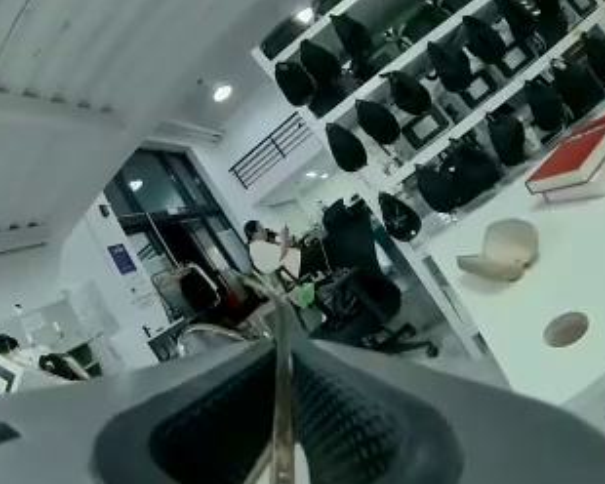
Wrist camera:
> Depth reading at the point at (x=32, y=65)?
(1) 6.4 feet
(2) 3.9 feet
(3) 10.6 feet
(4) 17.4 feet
2
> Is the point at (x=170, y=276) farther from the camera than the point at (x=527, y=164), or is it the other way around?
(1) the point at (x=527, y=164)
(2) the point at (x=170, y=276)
2
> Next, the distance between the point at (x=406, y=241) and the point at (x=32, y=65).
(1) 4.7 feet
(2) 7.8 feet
2
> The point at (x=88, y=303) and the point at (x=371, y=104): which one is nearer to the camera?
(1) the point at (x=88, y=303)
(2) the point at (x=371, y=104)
2
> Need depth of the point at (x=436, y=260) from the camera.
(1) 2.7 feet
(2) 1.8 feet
1
